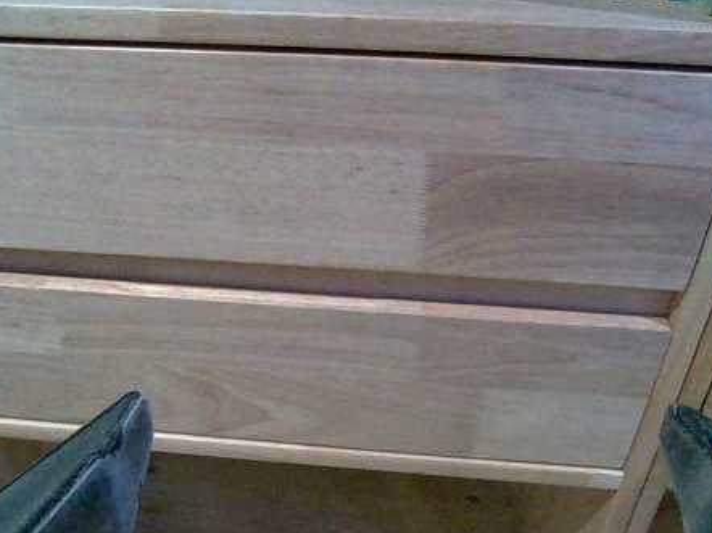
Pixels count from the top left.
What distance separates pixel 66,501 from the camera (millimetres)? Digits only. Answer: 74
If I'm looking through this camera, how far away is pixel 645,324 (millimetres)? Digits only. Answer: 419
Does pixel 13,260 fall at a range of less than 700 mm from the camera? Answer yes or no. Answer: Yes
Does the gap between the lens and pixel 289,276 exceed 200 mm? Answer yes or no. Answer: Yes
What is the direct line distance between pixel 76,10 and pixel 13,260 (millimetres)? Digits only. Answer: 186
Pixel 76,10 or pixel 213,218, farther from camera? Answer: pixel 213,218
